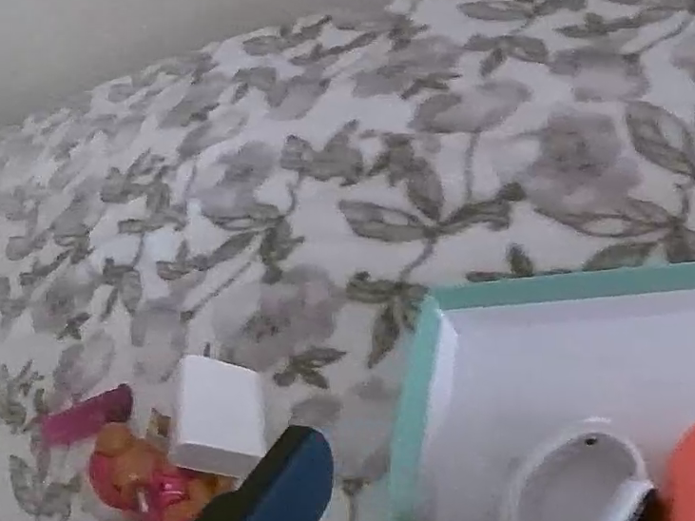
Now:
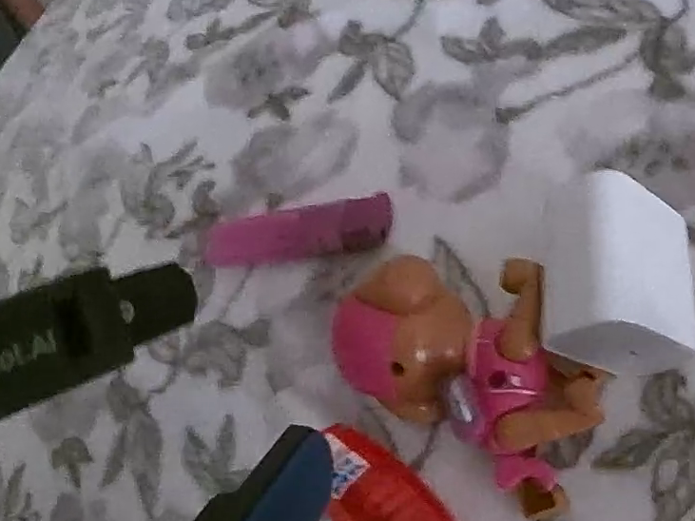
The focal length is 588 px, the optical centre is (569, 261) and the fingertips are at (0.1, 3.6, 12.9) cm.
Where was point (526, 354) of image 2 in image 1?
[172, 470]
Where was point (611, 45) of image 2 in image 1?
[245, 248]
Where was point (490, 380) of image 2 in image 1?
[159, 488]
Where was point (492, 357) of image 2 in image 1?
[158, 475]
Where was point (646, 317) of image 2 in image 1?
[212, 441]
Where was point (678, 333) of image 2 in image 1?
[244, 447]
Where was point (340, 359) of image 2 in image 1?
[97, 489]
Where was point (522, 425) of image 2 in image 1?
[172, 511]
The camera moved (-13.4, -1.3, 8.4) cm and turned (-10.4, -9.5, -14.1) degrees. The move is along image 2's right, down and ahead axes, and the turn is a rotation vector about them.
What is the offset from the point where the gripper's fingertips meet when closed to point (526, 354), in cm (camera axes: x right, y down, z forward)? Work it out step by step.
In image 1: (172, 470)
Lens distortion: too large to triangulate
Depth by eye: about 14.6 cm
Right of the camera = (x - centre x) * depth / focal length = (526 - 569) * 14.6 / 588 = -1.1 cm
Down from the camera = (y - centre y) * depth / focal length = (354 - 261) * 14.6 / 588 = 2.3 cm
Offset = (right, down, depth) - fingertips = (-1.1, 2.3, 14.6) - (0.1, 3.6, 12.9) = (-1.2, -1.3, 1.7) cm
Between the fingers? no
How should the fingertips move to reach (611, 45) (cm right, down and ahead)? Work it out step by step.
In image 1: (245, 248)
Lens distortion: too large to triangulate
Depth by eye: about 22.3 cm
Right of the camera: about 1.7 cm
Down from the camera: about -8.6 cm
Offset = (right, down, depth) - fingertips = (1.7, -8.6, 22.3) - (0.1, 3.6, 12.9) = (1.6, -12.2, 9.4) cm
Between the fingers? no
